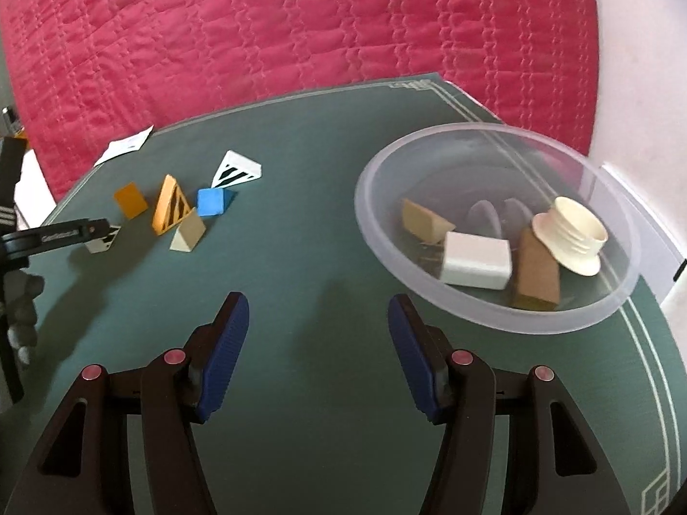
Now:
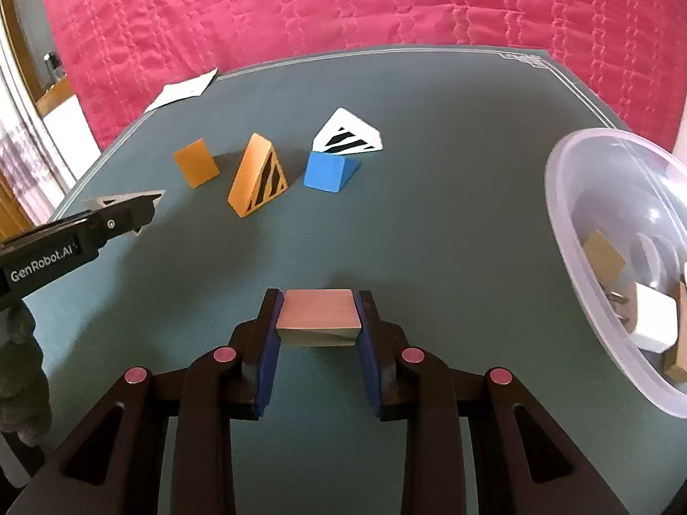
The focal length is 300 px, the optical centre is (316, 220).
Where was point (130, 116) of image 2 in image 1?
[81, 171]
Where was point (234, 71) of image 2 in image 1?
[167, 127]
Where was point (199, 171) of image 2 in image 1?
[133, 206]
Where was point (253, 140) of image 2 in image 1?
[166, 179]
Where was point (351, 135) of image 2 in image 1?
[235, 169]
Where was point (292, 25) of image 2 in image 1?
[212, 84]
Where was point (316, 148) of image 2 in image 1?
[214, 182]
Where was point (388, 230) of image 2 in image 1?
[251, 229]
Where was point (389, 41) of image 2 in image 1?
[293, 88]
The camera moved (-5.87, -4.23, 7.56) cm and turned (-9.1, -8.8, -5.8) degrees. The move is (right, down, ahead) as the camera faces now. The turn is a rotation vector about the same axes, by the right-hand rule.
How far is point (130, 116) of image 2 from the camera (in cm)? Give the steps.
In image 1: (81, 171)
Lens distortion: too large to triangulate
Estimated depth ≈ 66.3 cm
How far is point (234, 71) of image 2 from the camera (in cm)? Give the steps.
In image 1: (167, 127)
Lens distortion: too large to triangulate
Estimated depth ≈ 51.9 cm
